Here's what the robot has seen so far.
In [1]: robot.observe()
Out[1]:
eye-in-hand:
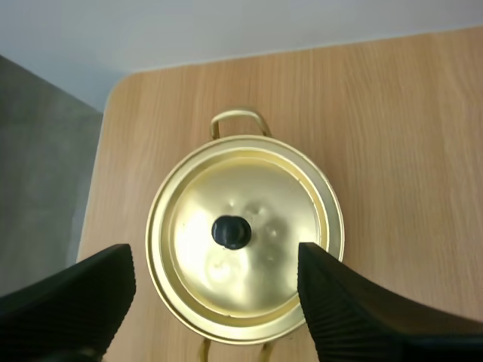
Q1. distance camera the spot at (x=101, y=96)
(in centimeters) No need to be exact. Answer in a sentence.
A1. The camera's distance to the spot at (x=101, y=96) comes out to 50 cm.

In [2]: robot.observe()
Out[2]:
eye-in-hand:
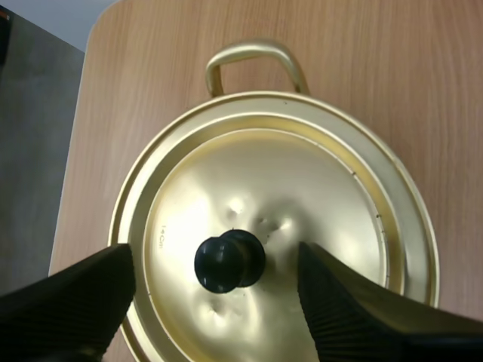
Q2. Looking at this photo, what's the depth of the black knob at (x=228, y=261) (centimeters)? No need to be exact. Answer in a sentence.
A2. The camera sees the black knob at (x=228, y=261) at a depth of 12 cm.

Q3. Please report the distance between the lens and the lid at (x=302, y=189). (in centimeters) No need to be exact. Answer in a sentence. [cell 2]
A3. The camera is separated from the lid at (x=302, y=189) by 15 cm.

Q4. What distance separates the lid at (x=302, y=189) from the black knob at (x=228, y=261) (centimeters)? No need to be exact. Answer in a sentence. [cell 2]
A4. In the real scene, the lid at (x=302, y=189) and the black knob at (x=228, y=261) are separated by 5 cm, point to point.

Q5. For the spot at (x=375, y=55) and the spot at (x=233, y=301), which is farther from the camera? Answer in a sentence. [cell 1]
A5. Between the spot at (x=233, y=301) and the spot at (x=375, y=55), the one that lies farther from the camera is the spot at (x=375, y=55).

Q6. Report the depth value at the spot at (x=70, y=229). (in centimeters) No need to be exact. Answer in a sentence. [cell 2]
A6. The spot at (x=70, y=229) appears at a camera distance of 30 cm.

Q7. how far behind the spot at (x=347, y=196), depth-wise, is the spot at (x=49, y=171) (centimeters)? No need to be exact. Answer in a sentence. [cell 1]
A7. Measured from the camera, the spot at (x=49, y=171) sits behind the spot at (x=347, y=196) by 108 cm.

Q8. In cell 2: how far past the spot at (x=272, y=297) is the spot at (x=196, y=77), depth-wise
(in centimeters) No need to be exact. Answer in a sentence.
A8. The depth of the spot at (x=196, y=77) exceeds that of the spot at (x=272, y=297) by 12 cm.

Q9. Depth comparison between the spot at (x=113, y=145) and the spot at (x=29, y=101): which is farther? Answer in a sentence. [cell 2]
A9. Seen from the camera, of the spot at (x=113, y=145) and the spot at (x=29, y=101) the further one is the spot at (x=29, y=101).

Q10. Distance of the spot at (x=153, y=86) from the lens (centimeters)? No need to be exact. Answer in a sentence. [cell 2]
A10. The spot at (x=153, y=86) is at a depth of 28 cm.

